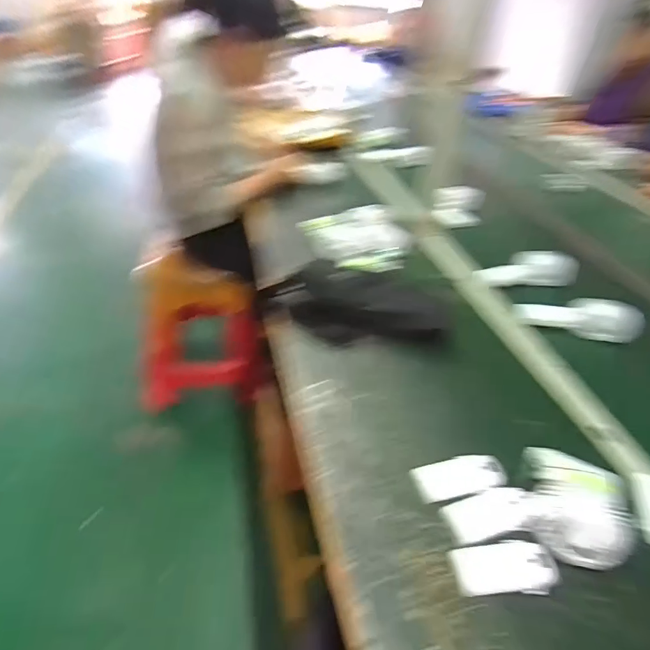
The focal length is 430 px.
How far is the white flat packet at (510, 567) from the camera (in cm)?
44.7
